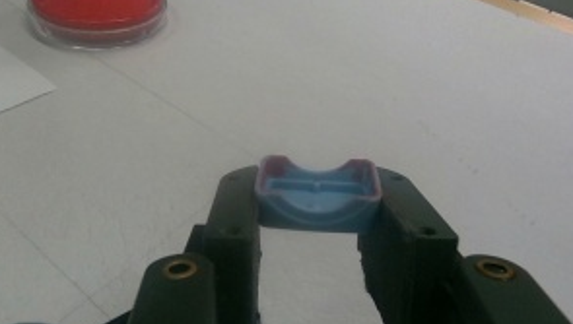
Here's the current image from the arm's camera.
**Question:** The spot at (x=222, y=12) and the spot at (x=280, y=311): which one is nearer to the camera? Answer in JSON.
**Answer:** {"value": "spot at (x=280, y=311)"}

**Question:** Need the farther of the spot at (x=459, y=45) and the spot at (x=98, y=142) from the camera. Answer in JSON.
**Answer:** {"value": "spot at (x=459, y=45)"}

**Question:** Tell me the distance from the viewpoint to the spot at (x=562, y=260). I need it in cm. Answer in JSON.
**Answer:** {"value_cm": 18.1}

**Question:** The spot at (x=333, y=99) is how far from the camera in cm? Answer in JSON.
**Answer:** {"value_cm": 23.9}

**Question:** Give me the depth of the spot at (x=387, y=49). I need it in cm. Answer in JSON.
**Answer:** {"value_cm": 29.1}

